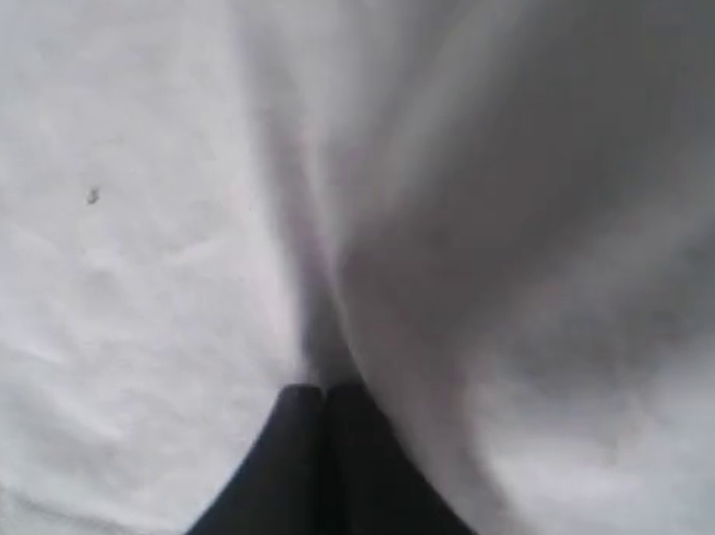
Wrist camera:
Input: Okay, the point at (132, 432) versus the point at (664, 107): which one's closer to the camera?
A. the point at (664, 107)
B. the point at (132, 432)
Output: A
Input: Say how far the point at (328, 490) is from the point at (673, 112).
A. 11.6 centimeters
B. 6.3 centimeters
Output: B
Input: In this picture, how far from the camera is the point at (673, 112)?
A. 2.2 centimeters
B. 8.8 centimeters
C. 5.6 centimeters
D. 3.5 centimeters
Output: B
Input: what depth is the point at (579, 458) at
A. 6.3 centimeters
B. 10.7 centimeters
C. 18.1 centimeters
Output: B
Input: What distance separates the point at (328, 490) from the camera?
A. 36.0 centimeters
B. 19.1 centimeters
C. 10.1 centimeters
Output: C
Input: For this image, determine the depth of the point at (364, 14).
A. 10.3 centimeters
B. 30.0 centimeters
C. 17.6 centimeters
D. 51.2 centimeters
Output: A
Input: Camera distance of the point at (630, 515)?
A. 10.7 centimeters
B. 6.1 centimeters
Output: A
